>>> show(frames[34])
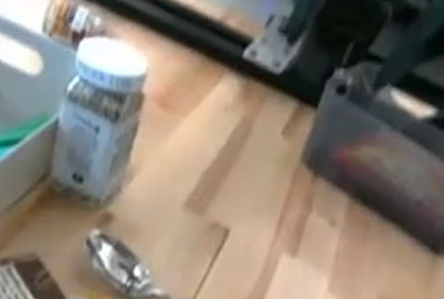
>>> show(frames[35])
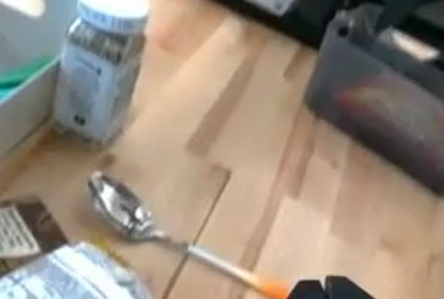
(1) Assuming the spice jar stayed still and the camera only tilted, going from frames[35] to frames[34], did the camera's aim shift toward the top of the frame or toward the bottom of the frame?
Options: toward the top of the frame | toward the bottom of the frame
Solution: toward the top of the frame
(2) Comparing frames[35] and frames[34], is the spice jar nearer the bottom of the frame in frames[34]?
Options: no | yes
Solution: yes
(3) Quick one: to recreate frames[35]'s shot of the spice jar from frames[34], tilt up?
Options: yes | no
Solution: no
